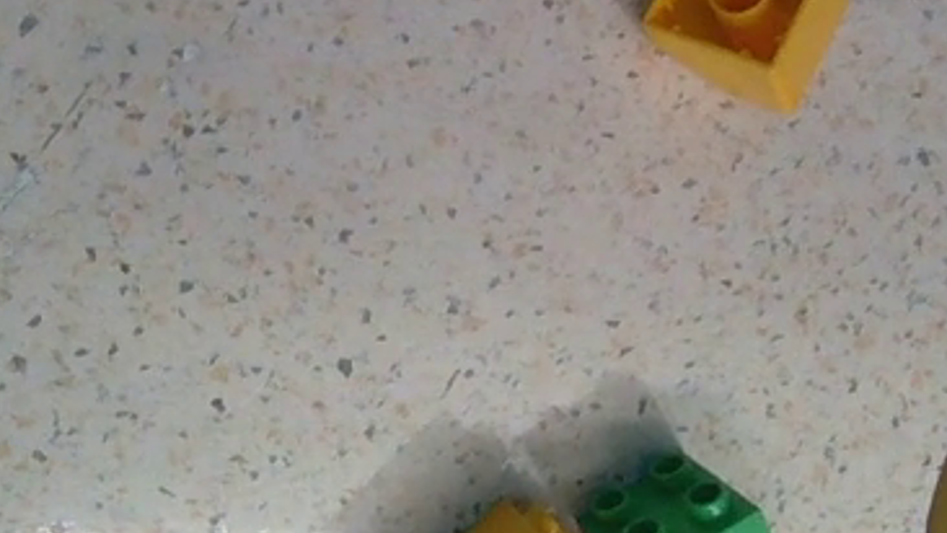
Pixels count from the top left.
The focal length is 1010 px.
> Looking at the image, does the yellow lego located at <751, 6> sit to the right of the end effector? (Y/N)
Y.
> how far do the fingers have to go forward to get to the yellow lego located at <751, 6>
14.6 cm.
